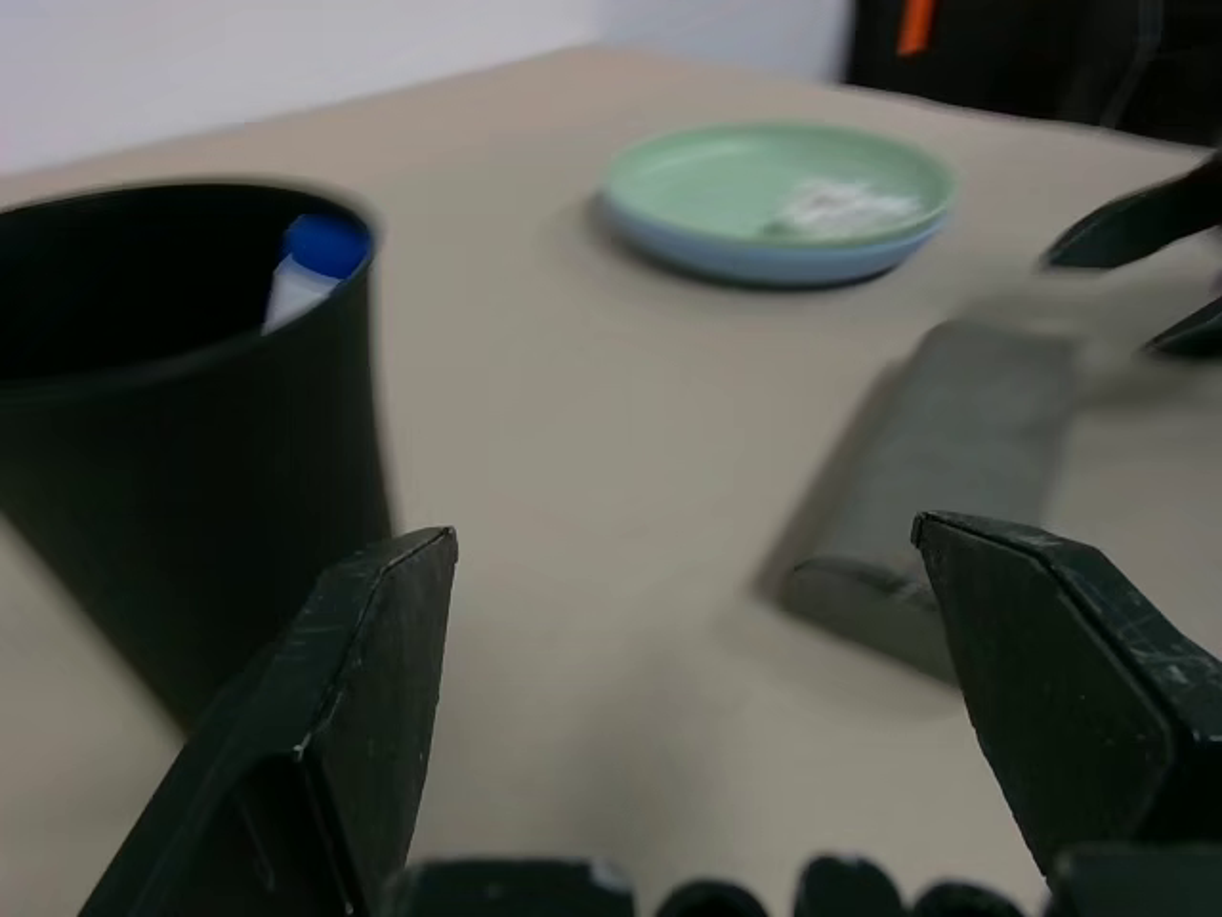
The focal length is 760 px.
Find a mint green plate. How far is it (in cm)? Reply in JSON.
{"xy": [669, 180], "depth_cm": 45.6}
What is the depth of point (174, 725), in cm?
16.2
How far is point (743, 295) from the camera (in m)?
0.361
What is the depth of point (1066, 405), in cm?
24.8
